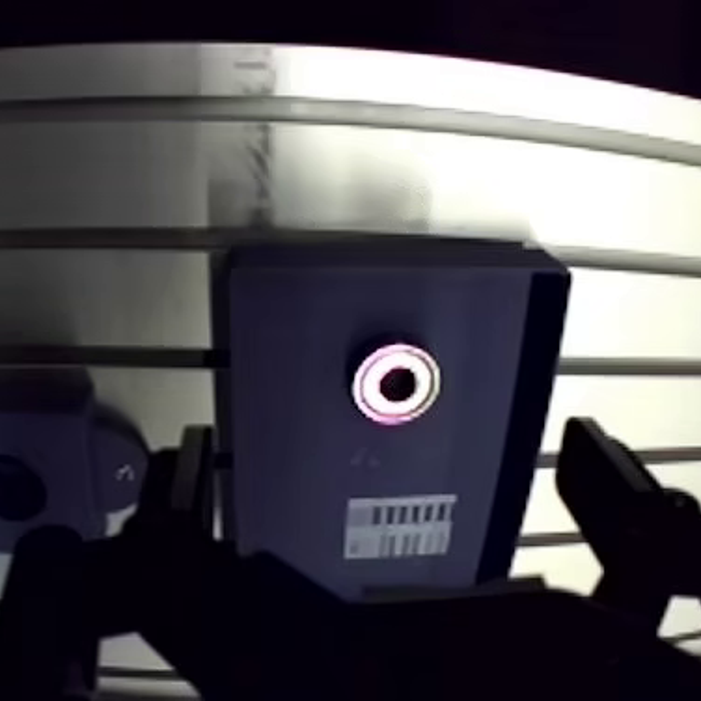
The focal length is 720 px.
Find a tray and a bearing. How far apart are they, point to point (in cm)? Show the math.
Tray: at (289, 373), depth ≈ 28.6 cm
Bearing: at (396, 383), depth ≈ 28.5 cm
Difference in the image plane ≈ 4.3 cm
Depth difference = 28.6 - 28.5 = 0.1 cm
Straight-line distance = √(difference in the image plane² + depth difference²) = √(4.3² + 0.1²) = 4.3 cm
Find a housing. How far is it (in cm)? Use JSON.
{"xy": [10, 476], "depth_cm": 29.0}
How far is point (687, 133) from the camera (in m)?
0.249
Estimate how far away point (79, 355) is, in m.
0.291
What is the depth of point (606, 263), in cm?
28.1
